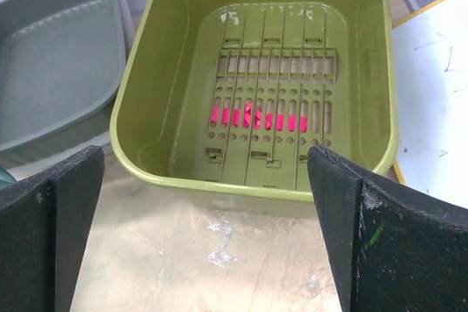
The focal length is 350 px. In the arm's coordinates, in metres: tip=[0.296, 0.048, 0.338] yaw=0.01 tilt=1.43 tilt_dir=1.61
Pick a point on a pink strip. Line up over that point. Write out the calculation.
Pink strip: pixel (259, 117)
Where the gripper would land: (266, 260)
Offset right in the image ≈ 0.009 m (as if seen from straight overhead; perspective puts the point's pixel left of the landing spot)
Offset up in the image ≈ 0.189 m
Image right, in the arm's axes = (cos(yaw), sin(yaw)) = (cos(0.01), sin(0.01)) = (1.000, 0.010)
Image up, in the arm's axes = (-sin(yaw), cos(yaw)) = (-0.010, 1.000)
Move = offset right × image right + offset up × image up = 0.009 × (1.000, 0.010) + 0.189 × (-0.010, 1.000) = (0.007, 0.189) m
Target = tip + move = (0.296, 0.048) + (0.007, 0.189) = (0.303, 0.237) m
Distance to move = √(0.007² + 0.189²) = 0.189 m
Lined up to begin with (within 0.02 m)? 0.189 ≥ 0.02, so no
